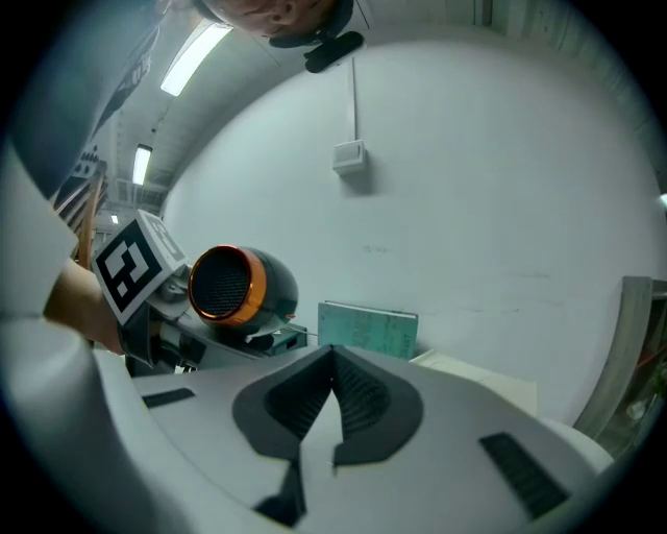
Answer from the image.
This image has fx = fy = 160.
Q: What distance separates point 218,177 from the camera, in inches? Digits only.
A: 31.9
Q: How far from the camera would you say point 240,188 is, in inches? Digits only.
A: 26.4
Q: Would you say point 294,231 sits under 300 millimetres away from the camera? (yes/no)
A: No.
